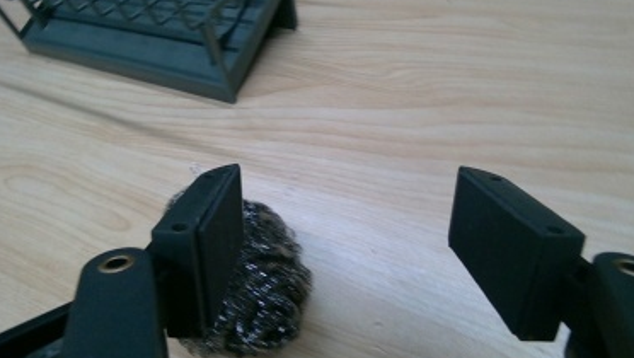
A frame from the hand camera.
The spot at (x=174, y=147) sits 0.225 m from the camera.
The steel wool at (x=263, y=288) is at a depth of 0.120 m.
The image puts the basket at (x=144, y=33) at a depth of 0.276 m.
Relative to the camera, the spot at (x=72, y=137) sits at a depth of 0.245 m.
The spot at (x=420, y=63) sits 0.243 m from the camera.
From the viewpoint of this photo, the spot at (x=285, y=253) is 0.131 m away.
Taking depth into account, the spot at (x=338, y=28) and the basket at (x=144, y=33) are 0.147 m apart.
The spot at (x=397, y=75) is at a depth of 0.239 m.
